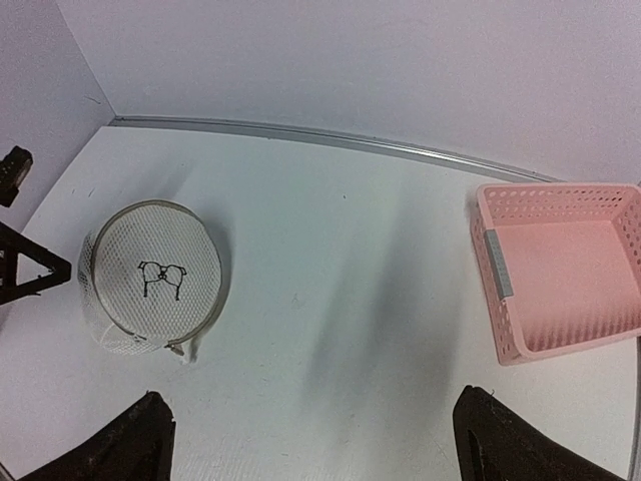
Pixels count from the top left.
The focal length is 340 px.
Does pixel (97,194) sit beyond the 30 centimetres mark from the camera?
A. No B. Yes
B.
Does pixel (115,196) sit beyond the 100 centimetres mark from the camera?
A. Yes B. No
B.
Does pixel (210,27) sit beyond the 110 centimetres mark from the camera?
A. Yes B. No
B.
